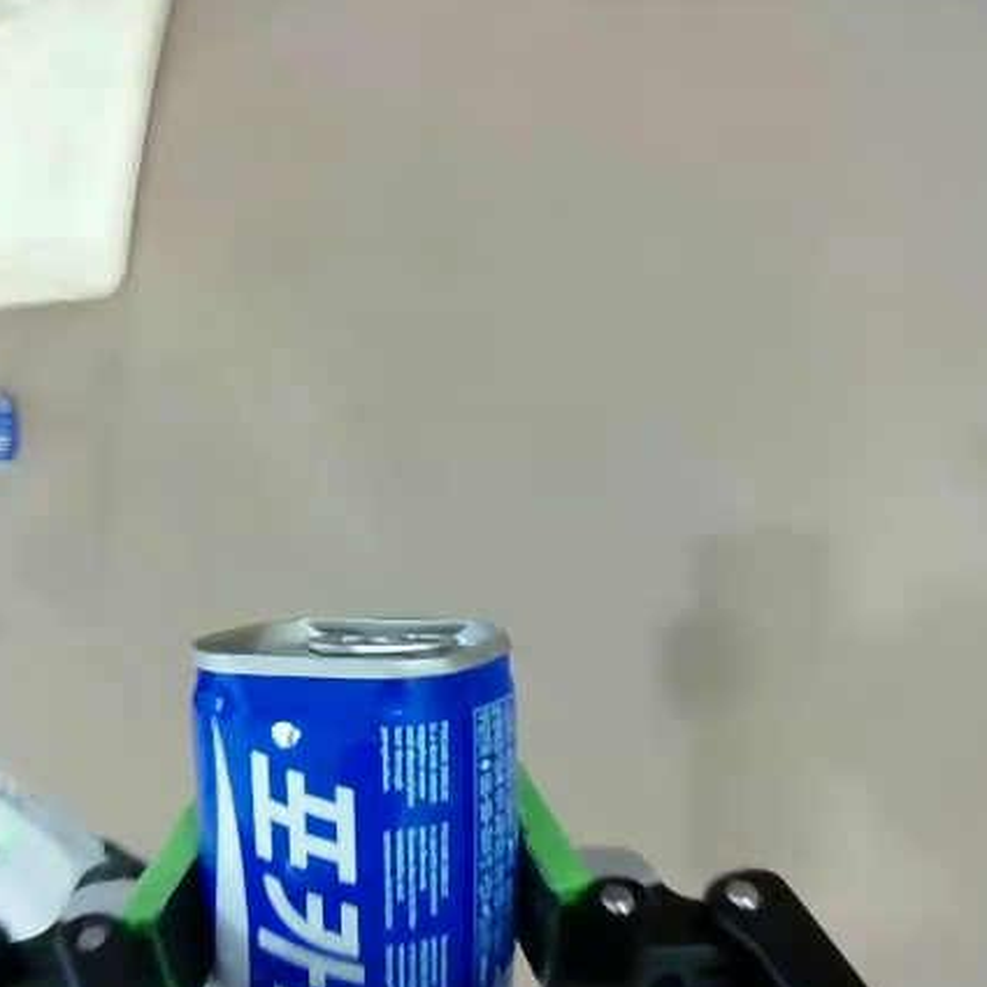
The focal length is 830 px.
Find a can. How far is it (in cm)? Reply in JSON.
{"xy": [354, 741], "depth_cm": 9.9}
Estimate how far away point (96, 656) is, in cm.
50.4
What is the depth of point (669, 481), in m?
0.314
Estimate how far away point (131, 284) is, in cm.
47.2
